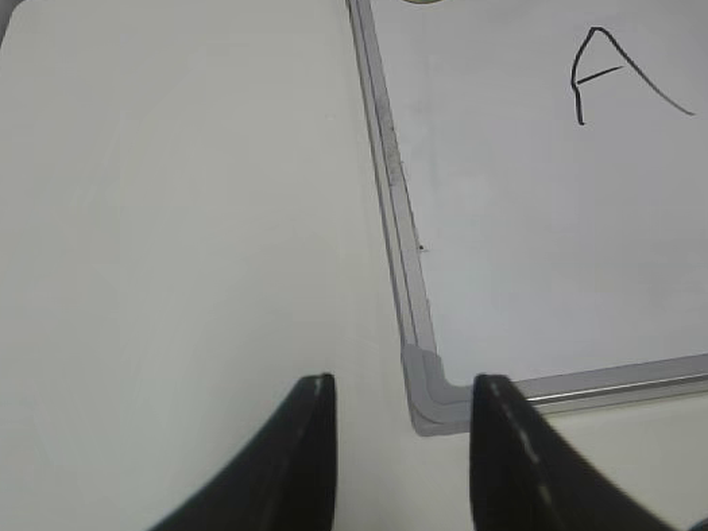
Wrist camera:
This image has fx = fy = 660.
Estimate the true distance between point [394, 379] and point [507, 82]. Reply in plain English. I get 25.5 centimeters.
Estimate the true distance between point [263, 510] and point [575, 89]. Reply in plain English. I get 46.5 centimeters.
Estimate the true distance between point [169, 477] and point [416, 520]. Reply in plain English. I get 13.0 centimeters.
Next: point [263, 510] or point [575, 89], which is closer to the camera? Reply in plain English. It looks like point [263, 510] is nearer.
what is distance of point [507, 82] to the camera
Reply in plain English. About 49.4 centimeters from the camera.
